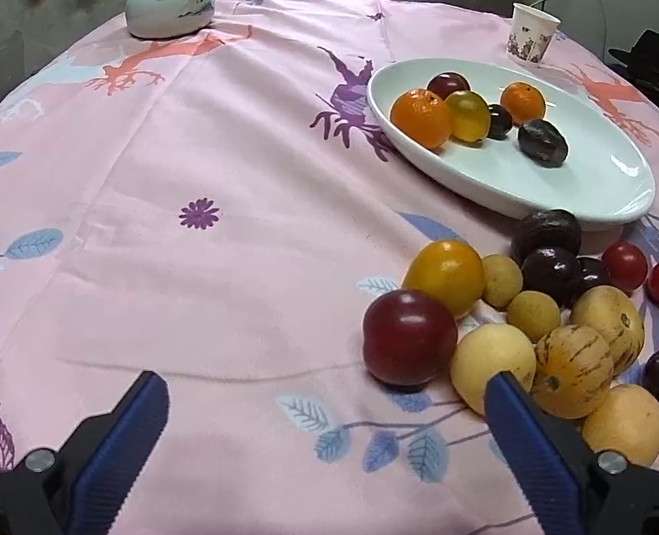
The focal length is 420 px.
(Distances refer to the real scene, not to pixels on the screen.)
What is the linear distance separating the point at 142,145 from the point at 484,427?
0.975ft

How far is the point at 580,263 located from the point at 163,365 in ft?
0.710

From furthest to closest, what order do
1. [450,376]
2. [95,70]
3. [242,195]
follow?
[95,70], [242,195], [450,376]

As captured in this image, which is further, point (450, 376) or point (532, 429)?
point (450, 376)

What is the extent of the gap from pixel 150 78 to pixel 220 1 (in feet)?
1.234

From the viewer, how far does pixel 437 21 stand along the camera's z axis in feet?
1.963

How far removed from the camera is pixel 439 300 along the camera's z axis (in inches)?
6.75

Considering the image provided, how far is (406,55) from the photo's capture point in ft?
1.571

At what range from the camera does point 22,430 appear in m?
0.136

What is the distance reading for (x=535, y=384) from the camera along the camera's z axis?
162 mm

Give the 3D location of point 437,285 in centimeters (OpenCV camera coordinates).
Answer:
(4.8, 0.8, 18.4)

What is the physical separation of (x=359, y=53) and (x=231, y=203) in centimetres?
31.8

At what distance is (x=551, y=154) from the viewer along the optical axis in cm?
29.5

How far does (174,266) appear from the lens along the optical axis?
0.216 m

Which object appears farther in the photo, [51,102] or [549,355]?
[51,102]

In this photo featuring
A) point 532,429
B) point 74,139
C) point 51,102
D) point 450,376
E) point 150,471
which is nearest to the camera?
point 532,429

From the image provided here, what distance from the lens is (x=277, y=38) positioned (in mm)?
467

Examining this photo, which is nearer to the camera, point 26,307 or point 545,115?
point 26,307

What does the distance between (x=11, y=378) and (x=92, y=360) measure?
4.5 centimetres

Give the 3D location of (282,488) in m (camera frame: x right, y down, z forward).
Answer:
(-0.018, 0.084, 0.143)

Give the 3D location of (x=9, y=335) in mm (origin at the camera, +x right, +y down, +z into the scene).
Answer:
(-164, 36, 169)

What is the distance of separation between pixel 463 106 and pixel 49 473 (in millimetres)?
327

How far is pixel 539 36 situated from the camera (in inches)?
18.32
